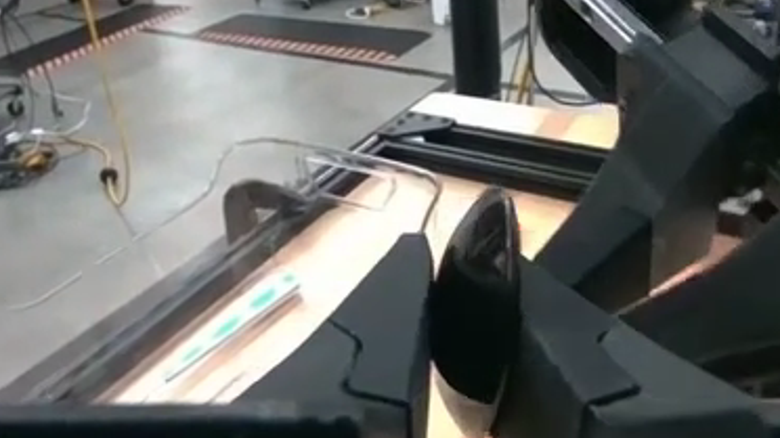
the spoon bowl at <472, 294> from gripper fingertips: 2.1 cm
